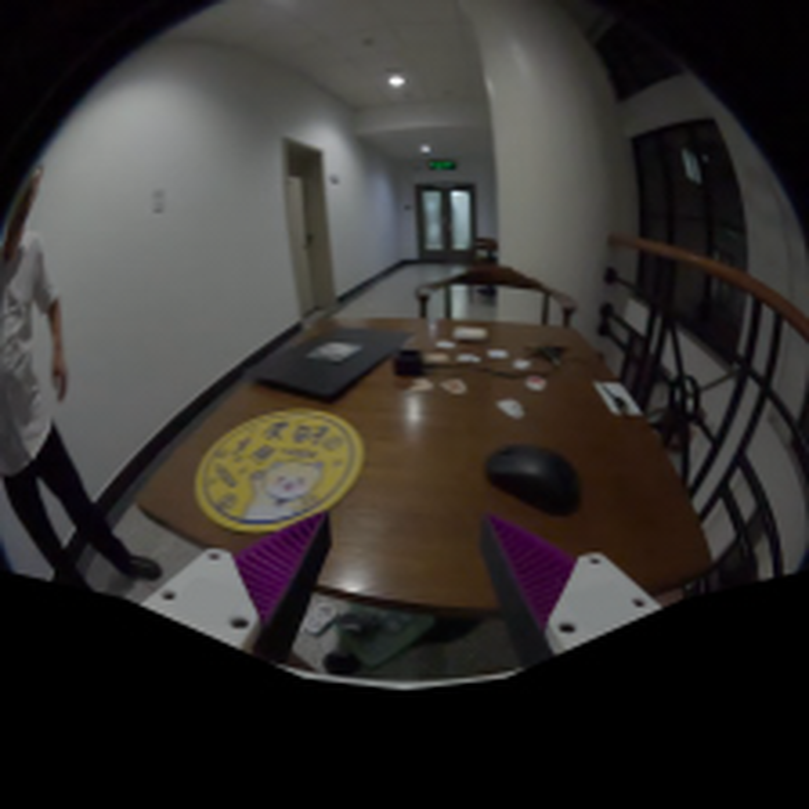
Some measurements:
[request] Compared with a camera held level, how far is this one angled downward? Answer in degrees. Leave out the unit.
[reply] 32
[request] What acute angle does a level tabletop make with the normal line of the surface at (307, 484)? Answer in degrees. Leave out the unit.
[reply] 90
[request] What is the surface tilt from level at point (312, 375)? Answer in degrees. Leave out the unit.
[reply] 3
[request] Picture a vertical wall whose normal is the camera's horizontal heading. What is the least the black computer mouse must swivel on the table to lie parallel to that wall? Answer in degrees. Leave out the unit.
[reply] 41
